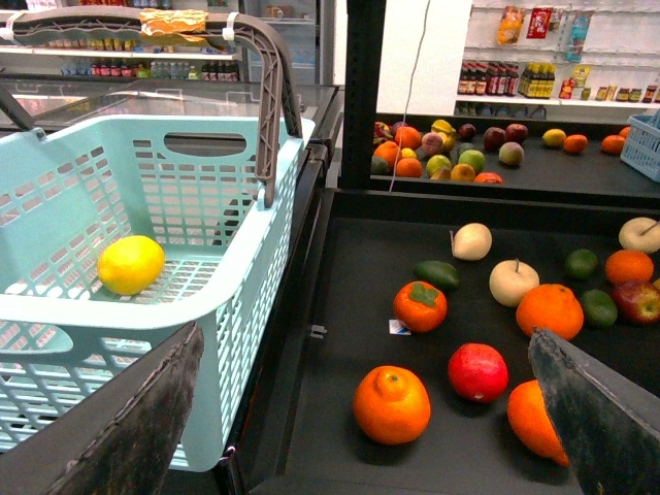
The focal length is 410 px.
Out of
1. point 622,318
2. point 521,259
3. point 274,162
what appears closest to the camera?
point 274,162

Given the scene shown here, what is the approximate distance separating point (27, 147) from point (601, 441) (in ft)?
1.610

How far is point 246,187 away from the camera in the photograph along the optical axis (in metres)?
0.530

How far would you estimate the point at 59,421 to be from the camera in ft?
0.220

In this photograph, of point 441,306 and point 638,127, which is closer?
point 441,306

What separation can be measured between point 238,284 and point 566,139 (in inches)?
66.44

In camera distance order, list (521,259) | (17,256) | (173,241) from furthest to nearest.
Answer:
(521,259) → (173,241) → (17,256)

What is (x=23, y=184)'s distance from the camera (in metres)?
0.388

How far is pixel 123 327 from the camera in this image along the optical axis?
0.178m

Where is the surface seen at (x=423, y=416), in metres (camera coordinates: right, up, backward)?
(0.111, -0.194, -0.481)

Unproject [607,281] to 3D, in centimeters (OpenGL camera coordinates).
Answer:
(56.5, -6.0, -82.5)

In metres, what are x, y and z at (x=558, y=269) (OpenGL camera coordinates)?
(0.479, -0.039, -0.852)

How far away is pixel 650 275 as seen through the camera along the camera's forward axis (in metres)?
0.783

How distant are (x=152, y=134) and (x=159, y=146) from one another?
17 millimetres

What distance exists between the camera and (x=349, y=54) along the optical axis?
0.867 meters

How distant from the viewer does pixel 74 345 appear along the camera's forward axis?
21.4 centimetres

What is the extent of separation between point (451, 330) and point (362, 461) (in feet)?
0.942

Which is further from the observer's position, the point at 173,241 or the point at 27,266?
the point at 173,241

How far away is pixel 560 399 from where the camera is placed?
89 millimetres

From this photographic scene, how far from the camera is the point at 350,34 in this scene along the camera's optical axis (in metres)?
0.848

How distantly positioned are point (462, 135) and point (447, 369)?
1.241 m

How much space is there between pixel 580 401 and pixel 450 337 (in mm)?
619

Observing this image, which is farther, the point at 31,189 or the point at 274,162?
the point at 31,189
